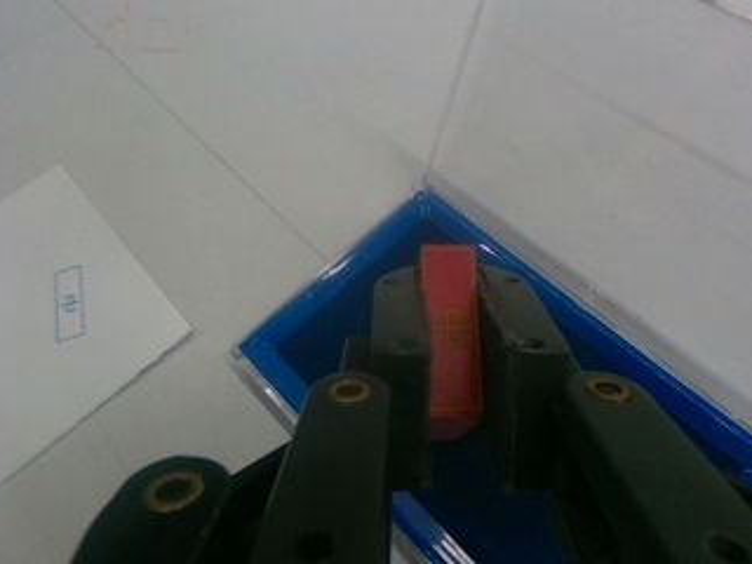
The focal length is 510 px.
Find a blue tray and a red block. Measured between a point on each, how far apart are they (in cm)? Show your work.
Blue tray: pixel (316, 311), depth ≈ 16.0 cm
Red block: pixel (452, 337), depth ≈ 9.5 cm
Difference in the image plane ≈ 3.6 cm
Depth difference = 16.0 - 9.5 = 6.5 cm
Distance = √(difference in the image plane² + depth difference²) = √(3.6² + 6.5²) = 7.4 cm
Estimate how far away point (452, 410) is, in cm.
8.9
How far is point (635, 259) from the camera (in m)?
0.180
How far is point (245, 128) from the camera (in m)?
0.219
